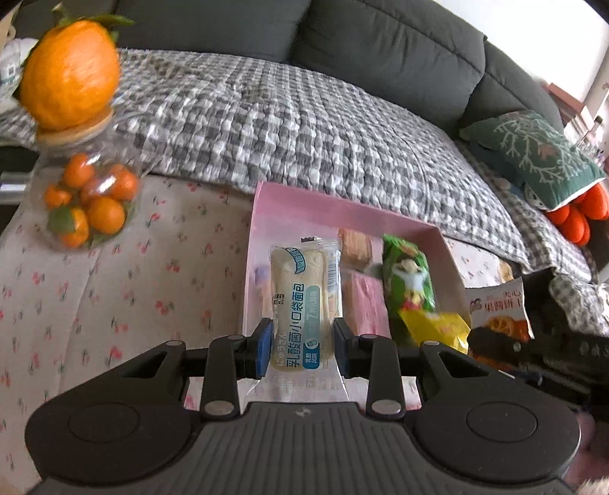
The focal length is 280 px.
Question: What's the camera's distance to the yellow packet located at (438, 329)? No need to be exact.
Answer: 23 cm.

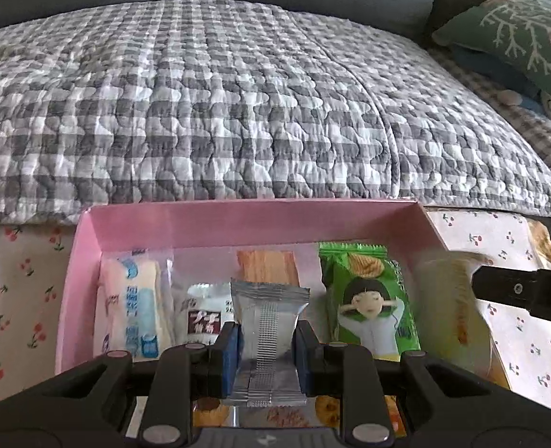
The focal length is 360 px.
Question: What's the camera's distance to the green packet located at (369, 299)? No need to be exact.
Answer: 19 cm.

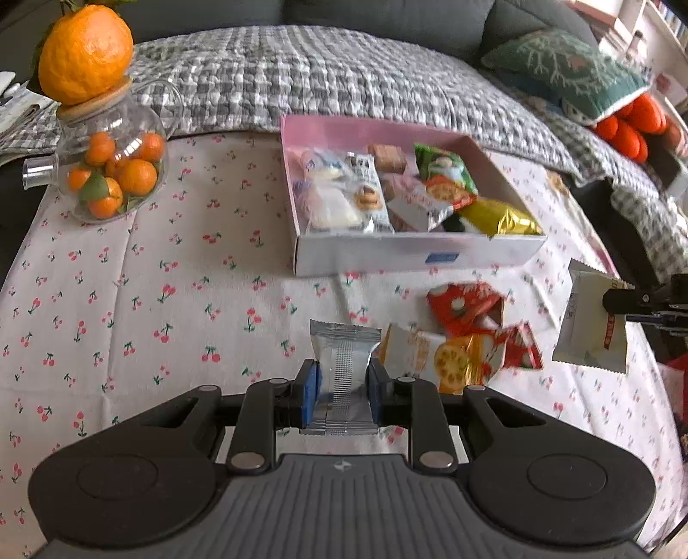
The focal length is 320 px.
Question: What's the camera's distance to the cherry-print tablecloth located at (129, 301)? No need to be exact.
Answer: 22 cm.

